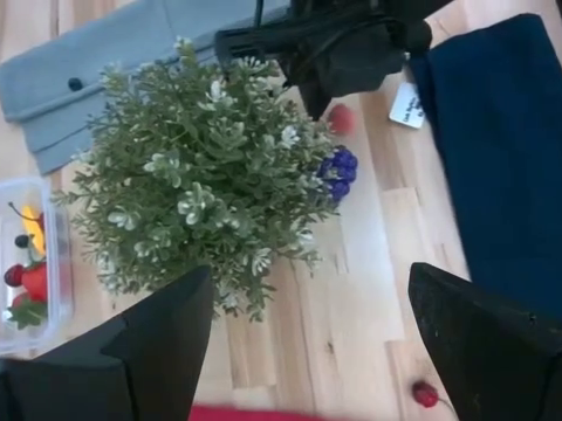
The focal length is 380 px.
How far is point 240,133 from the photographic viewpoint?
224 mm

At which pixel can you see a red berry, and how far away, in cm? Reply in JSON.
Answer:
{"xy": [425, 394], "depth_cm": 35.2}

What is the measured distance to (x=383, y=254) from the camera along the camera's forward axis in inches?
15.16

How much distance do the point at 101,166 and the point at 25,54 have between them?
34.7 cm

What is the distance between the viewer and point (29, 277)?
1.238 ft

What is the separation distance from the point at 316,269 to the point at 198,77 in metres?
0.229

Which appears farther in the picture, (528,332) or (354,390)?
(354,390)

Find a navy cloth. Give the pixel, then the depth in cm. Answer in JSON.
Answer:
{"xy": [521, 164], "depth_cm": 38.0}

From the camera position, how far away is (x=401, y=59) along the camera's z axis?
0.898 ft

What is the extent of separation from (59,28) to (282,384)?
504mm

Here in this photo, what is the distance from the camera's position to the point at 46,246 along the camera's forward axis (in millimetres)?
372

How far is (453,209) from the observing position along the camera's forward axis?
38.7 centimetres

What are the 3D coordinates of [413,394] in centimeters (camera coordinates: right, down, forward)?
(12.5, 17.4, 35.8)

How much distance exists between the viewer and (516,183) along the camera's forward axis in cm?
37.7

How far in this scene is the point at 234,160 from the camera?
227mm

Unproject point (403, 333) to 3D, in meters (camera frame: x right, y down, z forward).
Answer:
(0.119, 0.120, 0.369)

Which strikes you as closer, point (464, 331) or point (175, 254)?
point (464, 331)

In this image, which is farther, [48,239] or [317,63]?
[48,239]
